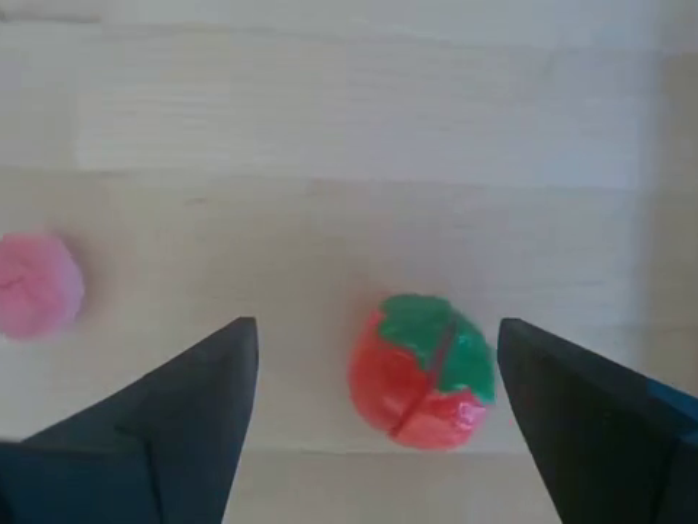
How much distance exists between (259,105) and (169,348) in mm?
87

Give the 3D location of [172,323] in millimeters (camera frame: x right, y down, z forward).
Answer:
(-60, 21, 159)

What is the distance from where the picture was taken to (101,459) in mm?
44

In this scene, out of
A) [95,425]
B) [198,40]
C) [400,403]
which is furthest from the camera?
[198,40]

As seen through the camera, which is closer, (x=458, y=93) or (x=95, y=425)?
(x=95, y=425)

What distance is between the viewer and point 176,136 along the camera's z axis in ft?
0.508

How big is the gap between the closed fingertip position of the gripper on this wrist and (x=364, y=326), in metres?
0.053

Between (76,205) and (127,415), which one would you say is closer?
(127,415)

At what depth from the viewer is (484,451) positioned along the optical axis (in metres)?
0.167

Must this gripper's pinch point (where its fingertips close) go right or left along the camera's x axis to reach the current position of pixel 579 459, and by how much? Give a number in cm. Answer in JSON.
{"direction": "right", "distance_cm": 2.8}

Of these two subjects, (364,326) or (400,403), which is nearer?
(400,403)

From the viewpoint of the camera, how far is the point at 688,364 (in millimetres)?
169

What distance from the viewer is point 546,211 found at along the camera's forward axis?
163 millimetres

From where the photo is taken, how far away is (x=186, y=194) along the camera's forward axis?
156 millimetres

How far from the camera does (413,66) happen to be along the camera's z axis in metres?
0.157

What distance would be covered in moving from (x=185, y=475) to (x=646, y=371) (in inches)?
6.56

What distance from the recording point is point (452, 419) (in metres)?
0.127

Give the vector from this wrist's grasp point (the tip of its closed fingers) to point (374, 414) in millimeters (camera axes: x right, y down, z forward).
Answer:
(-2, 24, 24)

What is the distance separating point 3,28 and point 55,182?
52 millimetres

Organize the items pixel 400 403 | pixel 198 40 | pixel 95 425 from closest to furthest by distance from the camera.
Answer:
pixel 95 425 → pixel 400 403 → pixel 198 40

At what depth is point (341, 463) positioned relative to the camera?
165 mm

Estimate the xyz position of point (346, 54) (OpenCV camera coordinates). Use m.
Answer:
(-0.001, -0.069, 0.156)

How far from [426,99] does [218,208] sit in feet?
0.258

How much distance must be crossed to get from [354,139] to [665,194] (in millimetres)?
110

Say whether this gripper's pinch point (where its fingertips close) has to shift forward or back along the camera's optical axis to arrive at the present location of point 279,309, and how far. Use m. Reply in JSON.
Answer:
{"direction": "forward", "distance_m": 0.051}

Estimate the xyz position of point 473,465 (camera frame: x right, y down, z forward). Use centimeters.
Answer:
(4.4, 7.2, 16.7)

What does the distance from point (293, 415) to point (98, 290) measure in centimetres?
7.8
